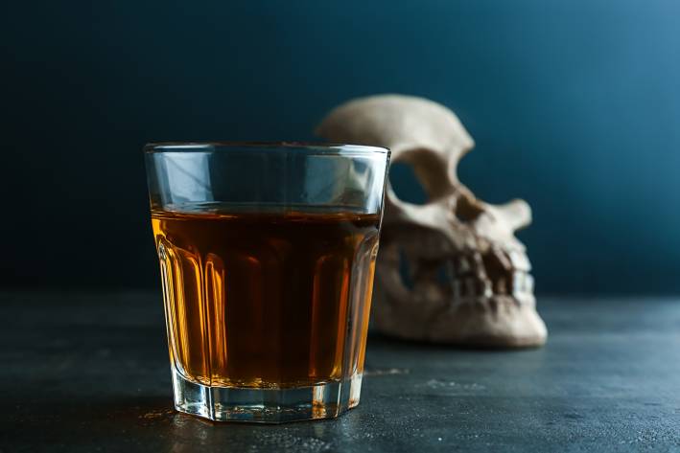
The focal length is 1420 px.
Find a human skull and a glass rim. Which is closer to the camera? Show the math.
Human skull: at (441, 235), depth ~ 71.9 cm
Glass rim: at (264, 147), depth ~ 47.9 cm
Compare the depths: 47.9 < 71.9
Closer: glass rim
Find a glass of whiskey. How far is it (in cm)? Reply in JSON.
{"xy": [266, 273], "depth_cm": 48.5}
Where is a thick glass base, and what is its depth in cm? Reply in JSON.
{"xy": [265, 400], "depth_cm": 48.7}
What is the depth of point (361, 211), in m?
0.501
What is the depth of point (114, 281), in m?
0.945
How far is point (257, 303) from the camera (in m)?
0.487
